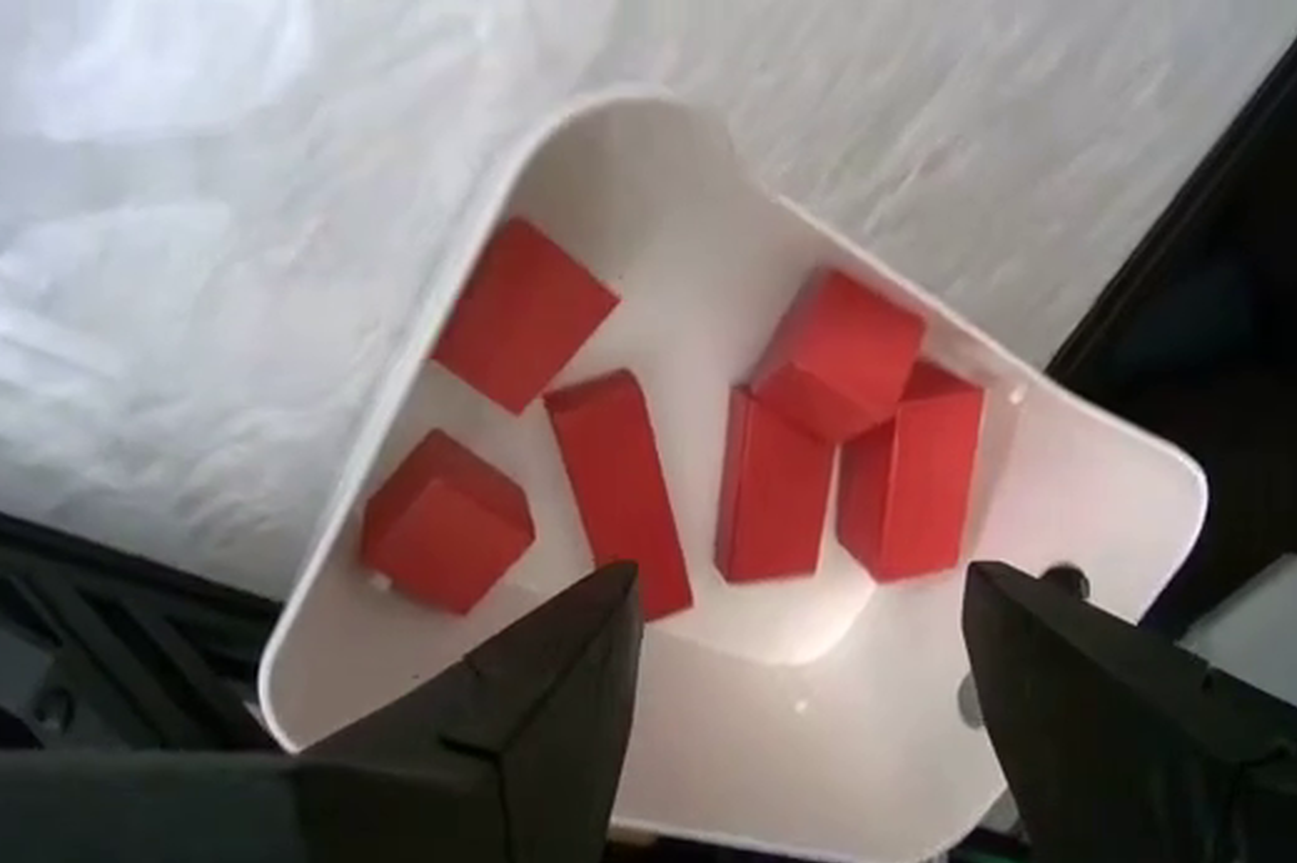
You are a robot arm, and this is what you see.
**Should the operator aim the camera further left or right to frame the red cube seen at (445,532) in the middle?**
left

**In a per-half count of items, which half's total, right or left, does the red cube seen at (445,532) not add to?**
right

